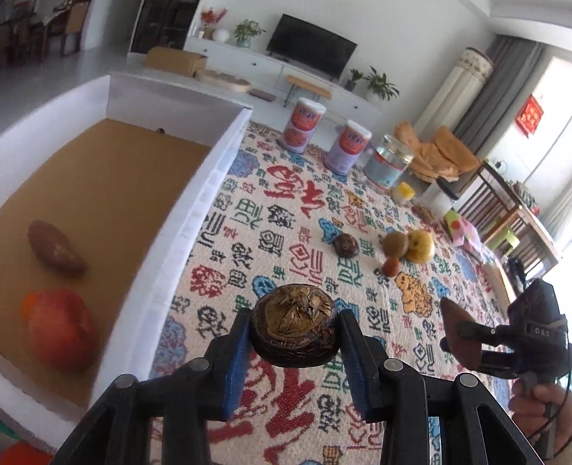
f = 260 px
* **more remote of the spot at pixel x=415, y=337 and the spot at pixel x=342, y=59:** The spot at pixel x=342, y=59
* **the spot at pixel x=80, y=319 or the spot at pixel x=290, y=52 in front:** The spot at pixel x=80, y=319
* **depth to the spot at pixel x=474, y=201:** 2.0 m
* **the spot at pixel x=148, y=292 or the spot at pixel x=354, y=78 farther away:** The spot at pixel x=354, y=78
